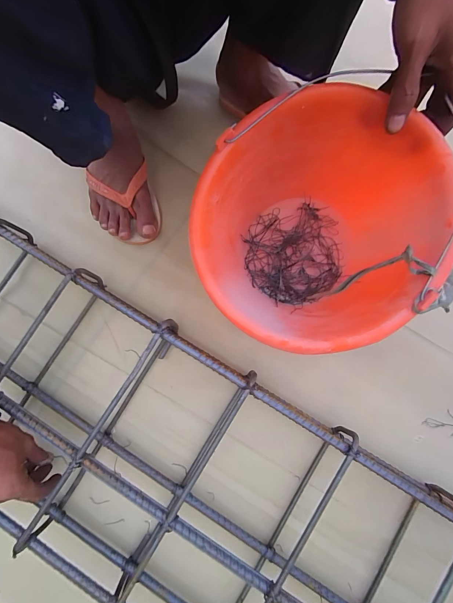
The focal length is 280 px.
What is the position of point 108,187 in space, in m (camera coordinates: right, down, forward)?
(-0.169, -0.162, 0.408)

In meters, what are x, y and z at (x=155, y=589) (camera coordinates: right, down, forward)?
(-0.085, 0.343, 0.321)

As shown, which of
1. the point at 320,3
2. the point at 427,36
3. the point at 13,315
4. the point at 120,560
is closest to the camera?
the point at 427,36

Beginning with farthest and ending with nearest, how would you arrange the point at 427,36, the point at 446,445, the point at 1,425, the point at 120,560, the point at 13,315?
the point at 13,315, the point at 446,445, the point at 120,560, the point at 1,425, the point at 427,36

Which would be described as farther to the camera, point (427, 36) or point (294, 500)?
point (294, 500)

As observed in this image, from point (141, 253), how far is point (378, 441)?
436 millimetres

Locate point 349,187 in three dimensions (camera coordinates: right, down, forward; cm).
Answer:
(15.9, -14.7, 36.8)

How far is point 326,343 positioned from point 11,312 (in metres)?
0.453

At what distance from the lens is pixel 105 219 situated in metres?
0.418

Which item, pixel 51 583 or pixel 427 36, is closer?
pixel 427 36

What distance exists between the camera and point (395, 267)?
1.003 ft

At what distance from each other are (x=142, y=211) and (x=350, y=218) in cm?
29.1

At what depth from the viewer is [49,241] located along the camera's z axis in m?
0.432

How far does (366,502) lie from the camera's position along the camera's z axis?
1.159 ft

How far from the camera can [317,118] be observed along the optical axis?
286mm

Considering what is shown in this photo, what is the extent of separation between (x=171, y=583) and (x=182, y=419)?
194mm

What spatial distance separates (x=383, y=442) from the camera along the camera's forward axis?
37.5 cm

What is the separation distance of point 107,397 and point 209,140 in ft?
1.430

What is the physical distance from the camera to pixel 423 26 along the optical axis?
0.665 ft

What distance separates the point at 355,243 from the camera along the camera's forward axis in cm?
37.6

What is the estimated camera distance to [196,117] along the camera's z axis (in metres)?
0.477

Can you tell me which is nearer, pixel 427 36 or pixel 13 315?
pixel 427 36

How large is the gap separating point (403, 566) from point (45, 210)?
731mm
